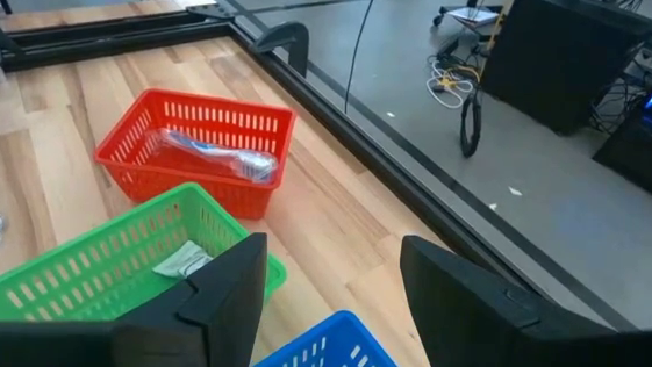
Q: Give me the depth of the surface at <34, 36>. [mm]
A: About 480 mm.
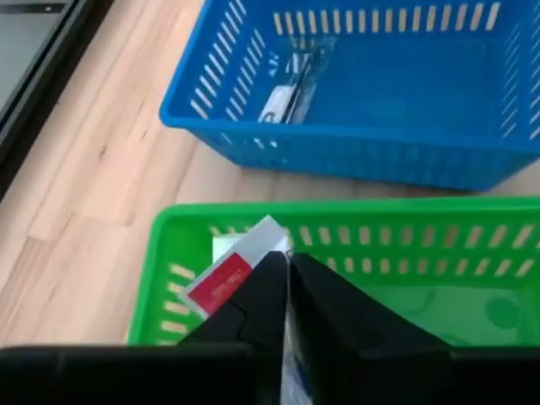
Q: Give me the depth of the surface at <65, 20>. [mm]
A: About 287 mm.
